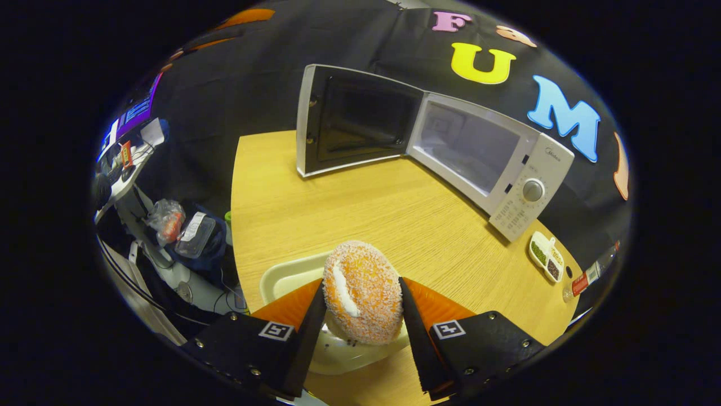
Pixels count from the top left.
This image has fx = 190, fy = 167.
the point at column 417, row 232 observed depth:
0.28 metres
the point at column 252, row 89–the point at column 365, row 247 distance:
1.23 metres
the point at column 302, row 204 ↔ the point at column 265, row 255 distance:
0.12 metres
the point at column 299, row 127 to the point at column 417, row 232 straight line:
0.29 metres
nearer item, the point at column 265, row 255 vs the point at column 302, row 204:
The point at column 265, row 255
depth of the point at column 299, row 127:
0.28 metres
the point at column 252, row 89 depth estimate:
0.72 metres
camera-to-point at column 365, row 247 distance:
0.14 metres
